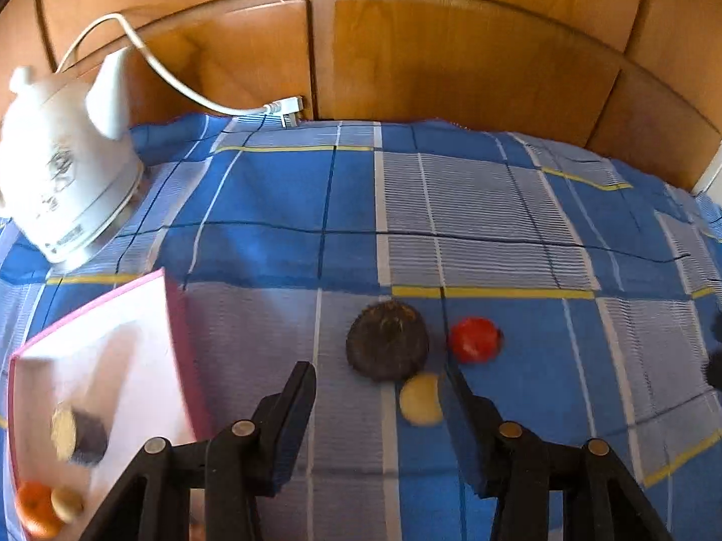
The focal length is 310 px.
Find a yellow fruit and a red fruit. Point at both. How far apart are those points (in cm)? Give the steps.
Yellow fruit: pixel (421, 408), depth ~ 13.9 cm
Red fruit: pixel (477, 340), depth ~ 16.0 cm
Offset across the image ~ 4.4 cm
Depth offset = 16.0 - 13.9 = 2.1 cm
Straight-line distance = sqrt(offset across the image**2 + depth offset**2) = sqrt(4.4**2 + 2.1**2) = 4.9 cm
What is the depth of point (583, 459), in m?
0.059
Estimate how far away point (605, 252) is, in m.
0.228
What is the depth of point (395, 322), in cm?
15.8
